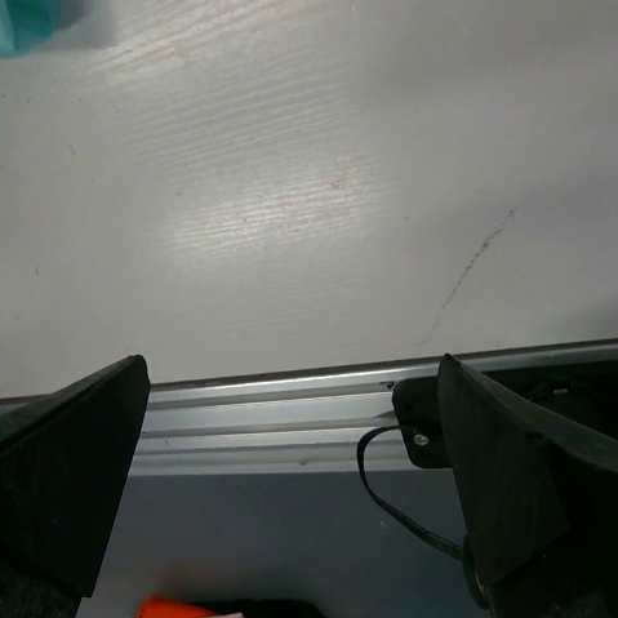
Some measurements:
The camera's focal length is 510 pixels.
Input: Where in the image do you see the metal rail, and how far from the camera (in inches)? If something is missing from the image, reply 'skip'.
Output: 272,399, 14.7 inches
